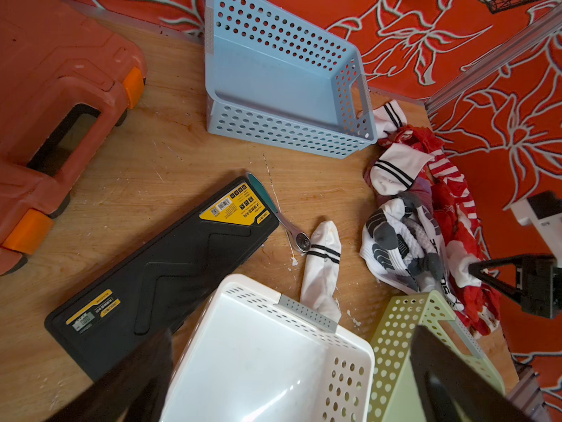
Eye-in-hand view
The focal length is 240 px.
Question: If I pad the canvas so the black case located at (167, 270) ends up centred, which side needs the extra padding, right or left?
Answer: left

Question: Hooking the orange tool case located at (22, 145) and towing it rightward across the picture would take it which way, toward the centre or away from the centre?
Answer: toward the centre

